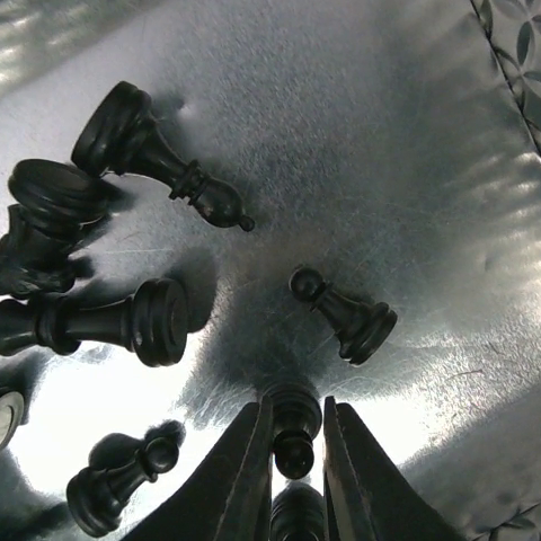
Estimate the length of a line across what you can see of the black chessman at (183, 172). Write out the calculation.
Real size ~ 3.2 cm
Edges: (91, 117), (242, 208)
Size in the image = sqrt((242 - 91)**2 + (208 - 117)**2) = 176 px
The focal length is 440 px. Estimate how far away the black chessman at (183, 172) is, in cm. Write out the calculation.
Distance from the camera = focal length * real size / size in the image = 440 * 3.2 / 176 = 8.0 cm
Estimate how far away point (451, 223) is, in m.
0.104
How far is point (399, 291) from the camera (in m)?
0.106
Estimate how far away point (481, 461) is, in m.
0.115
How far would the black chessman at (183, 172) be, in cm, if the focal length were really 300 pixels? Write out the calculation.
Distance from the camera = focal length * real size / size in the image = 300 * 3.2 / 176 = 5.5 cm
